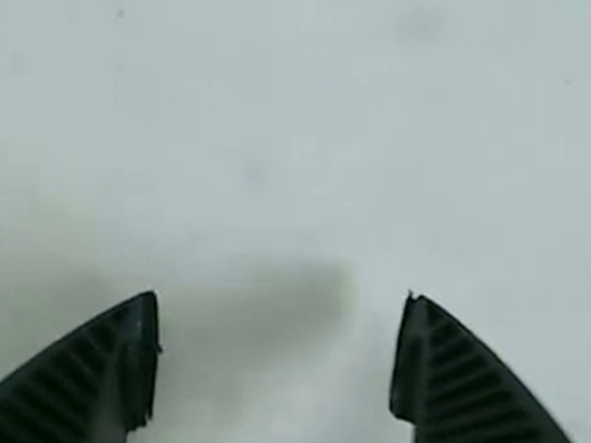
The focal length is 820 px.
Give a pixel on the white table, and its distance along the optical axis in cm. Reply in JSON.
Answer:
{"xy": [214, 31], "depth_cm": 13.1}

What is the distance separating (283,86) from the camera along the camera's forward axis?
0.135 metres

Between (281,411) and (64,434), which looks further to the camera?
(281,411)

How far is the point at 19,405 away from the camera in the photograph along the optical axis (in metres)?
0.101

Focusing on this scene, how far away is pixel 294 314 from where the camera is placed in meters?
0.146

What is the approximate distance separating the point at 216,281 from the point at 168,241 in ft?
0.036

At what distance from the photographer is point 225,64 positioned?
132 millimetres

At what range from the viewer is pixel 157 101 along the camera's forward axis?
0.132 meters

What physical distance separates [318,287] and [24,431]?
62 millimetres

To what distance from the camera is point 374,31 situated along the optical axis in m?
0.135

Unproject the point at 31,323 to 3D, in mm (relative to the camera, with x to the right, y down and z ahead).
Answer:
(-45, 17, 138)

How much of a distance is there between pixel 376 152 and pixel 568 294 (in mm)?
45

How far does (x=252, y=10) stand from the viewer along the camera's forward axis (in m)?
0.131

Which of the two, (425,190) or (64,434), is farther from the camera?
(425,190)

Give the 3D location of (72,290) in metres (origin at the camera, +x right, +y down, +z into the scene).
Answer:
(-0.038, 0.012, 0.138)

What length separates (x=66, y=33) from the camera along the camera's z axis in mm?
127

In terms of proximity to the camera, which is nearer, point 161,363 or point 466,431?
point 466,431

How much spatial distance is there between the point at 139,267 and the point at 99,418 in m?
0.038
